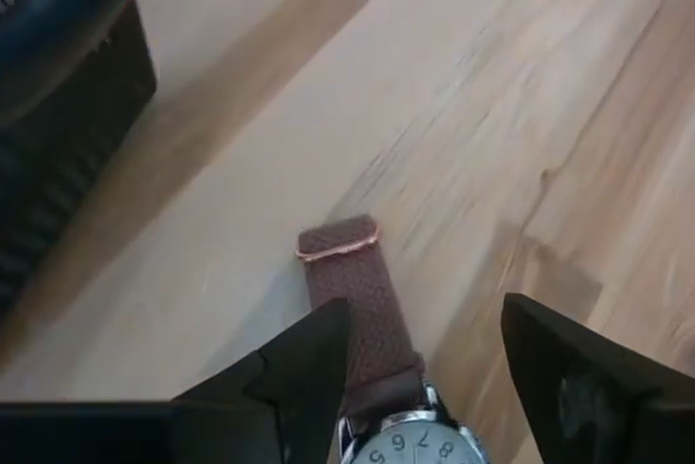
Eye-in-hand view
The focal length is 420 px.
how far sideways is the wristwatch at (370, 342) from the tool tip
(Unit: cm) Roughly 1.6 centimeters left.
